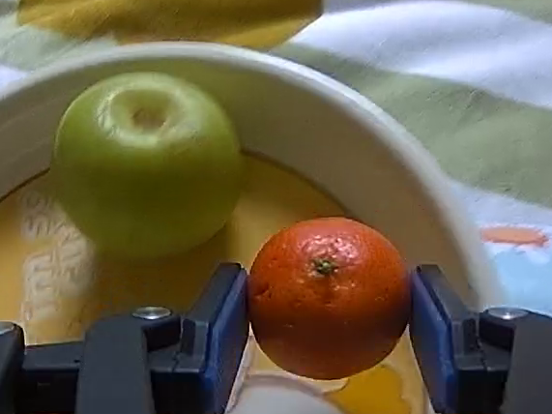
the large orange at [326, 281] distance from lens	0.13 m
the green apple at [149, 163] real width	0.05 m
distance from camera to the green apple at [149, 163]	0.18 m
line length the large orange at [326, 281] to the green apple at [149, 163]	0.07 m
